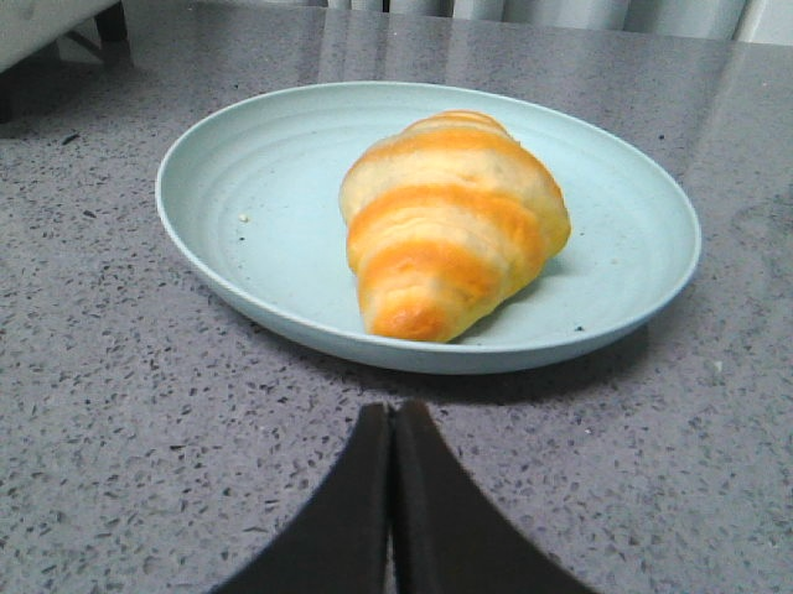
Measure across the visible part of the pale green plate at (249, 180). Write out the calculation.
Real size ≈ 18.2 cm
Opposite edges: (156, 190), (694, 266)
Size in pixels = sqrt((694 - 156)^2 + (266 - 190)^2) = 543 px
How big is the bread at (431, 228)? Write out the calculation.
Real size ≈ 7.4 cm
Opposite edges: (358, 280), (533, 157)
Size in pixels = sqrt((533 - 358)^2 + (280 - 157)^2) = 214 px
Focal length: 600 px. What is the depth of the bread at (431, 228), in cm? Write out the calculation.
Distance = focal length * real size / size in pixels = 600 * 7.4 / 214 = 20.7 cm
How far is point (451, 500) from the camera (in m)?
0.080
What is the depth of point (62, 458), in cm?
15.7
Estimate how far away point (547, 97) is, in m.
0.402
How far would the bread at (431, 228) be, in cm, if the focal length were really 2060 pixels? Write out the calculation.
Distance = focal length * real size / size in pixels = 2060 * 7.4 / 214 = 71.2 cm
